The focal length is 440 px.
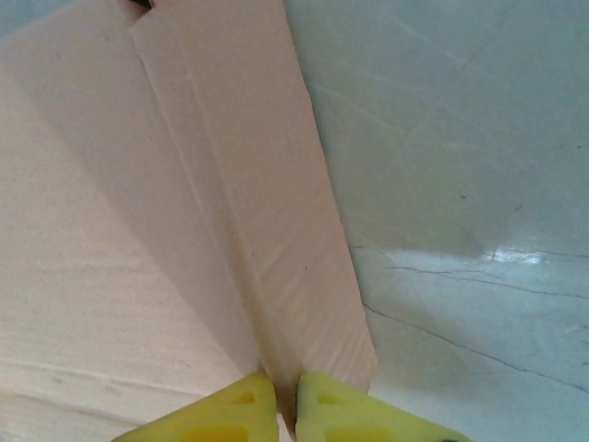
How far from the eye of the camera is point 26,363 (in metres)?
0.142

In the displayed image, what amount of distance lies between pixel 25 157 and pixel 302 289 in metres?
0.065

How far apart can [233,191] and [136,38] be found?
27 mm

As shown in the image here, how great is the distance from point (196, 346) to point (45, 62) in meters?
0.065

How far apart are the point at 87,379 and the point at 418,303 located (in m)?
0.100

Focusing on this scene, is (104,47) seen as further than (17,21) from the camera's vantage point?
No

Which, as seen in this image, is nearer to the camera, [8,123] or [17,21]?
[8,123]

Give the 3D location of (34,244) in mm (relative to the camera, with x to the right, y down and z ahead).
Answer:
(-65, 6, 107)

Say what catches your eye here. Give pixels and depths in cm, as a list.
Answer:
- paper box (95, 219): 9.2 cm
- table (486, 130): 8.9 cm

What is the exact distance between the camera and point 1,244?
0.371 feet

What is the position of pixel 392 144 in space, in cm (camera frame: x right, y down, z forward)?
(2.2, -1.7, 9.7)

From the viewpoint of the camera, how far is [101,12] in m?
0.064

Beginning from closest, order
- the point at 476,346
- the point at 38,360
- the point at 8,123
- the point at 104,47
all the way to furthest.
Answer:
the point at 104,47 → the point at 8,123 → the point at 476,346 → the point at 38,360

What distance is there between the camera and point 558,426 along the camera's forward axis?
116 mm

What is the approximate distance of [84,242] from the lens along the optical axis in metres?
0.097

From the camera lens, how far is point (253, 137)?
0.251 feet

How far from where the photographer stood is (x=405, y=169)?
0.099m

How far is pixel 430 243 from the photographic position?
0.105 meters
